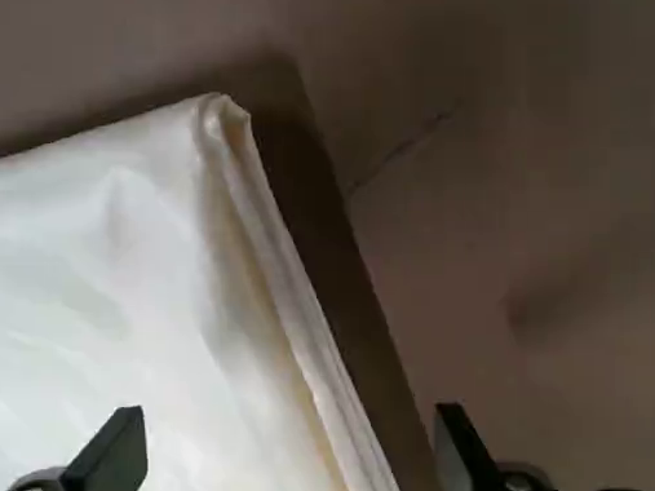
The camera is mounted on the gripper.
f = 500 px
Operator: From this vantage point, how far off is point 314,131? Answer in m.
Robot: 0.13 meters.
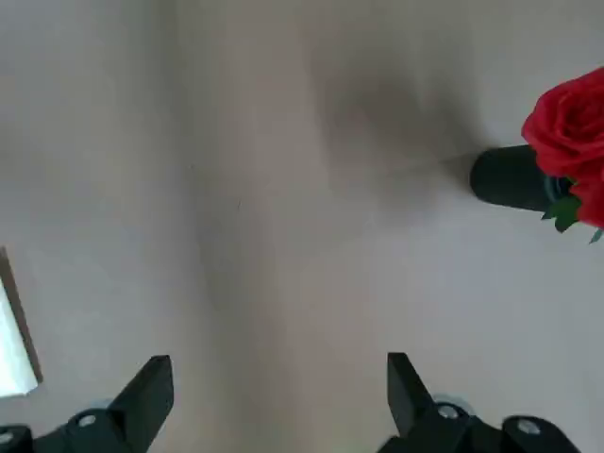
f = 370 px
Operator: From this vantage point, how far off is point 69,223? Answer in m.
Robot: 0.61 meters.
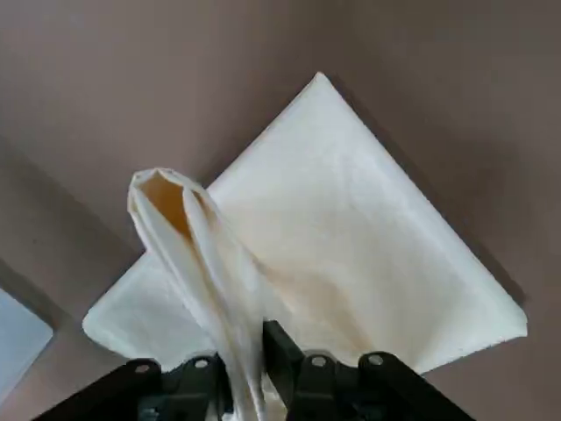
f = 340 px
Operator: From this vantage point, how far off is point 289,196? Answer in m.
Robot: 0.28 meters.
